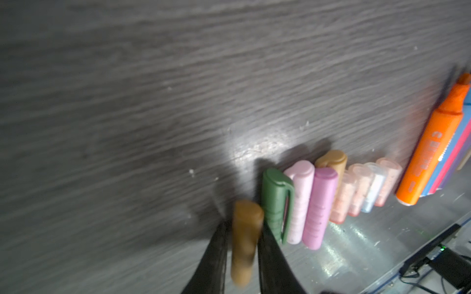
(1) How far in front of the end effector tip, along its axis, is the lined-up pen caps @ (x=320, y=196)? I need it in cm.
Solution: 0.7 centimeters
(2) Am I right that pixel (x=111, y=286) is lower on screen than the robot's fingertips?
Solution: yes
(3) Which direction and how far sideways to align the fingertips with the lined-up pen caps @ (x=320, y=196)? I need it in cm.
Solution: 4.5 centimeters to the right
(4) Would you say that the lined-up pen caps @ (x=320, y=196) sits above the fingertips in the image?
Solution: yes
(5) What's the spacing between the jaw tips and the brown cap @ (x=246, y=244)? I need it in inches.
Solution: 0.4 inches
